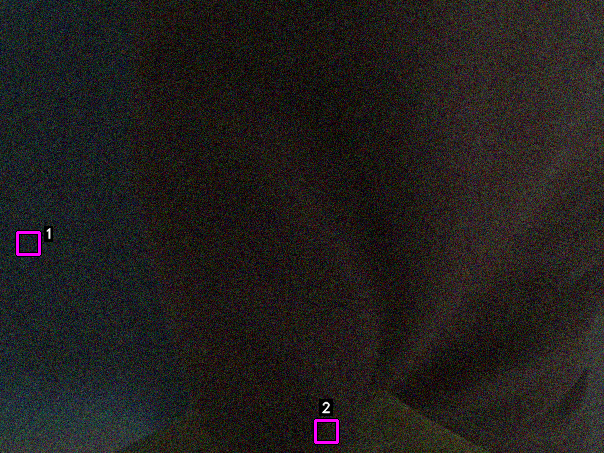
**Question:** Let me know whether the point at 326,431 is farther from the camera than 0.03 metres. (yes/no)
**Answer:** Yes

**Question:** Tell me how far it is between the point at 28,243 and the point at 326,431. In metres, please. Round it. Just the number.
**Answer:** 0.07

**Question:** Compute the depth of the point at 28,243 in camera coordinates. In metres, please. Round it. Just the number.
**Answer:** 0.10

